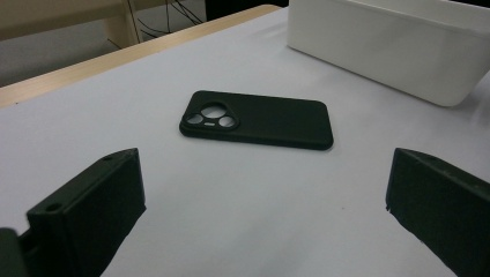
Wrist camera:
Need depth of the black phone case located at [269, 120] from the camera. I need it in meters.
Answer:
0.285 metres.
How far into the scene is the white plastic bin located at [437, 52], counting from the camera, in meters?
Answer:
0.291 metres.
